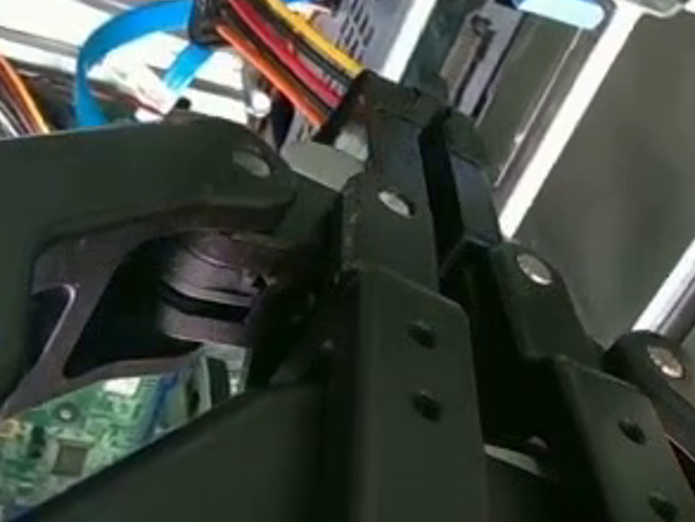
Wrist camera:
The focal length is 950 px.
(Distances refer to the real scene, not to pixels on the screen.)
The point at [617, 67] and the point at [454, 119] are 15.2cm apart.
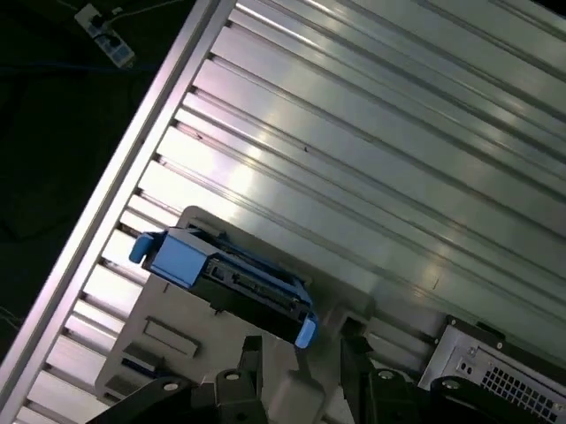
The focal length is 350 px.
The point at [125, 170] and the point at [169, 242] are 19.8cm apart.
